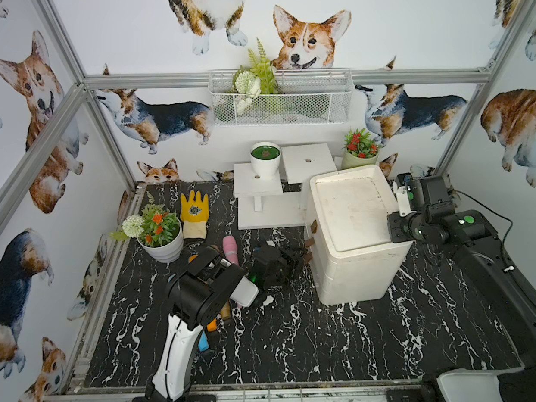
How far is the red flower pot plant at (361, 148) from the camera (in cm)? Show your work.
Endpoints: (343, 148), (379, 148)
Actual size ≈ 10.7 cm
Size in pixels = 379 − 343 = 36 px
Focal length ≈ 320 px
Depth = focal length × actual size / size in pixels = 320 × 10.7 / 36 = 95.1 cm
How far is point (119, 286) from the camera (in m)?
0.972
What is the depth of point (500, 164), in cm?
94.8
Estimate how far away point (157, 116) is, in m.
1.037
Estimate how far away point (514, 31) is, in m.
0.844
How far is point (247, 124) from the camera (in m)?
0.925
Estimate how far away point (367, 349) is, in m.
0.847
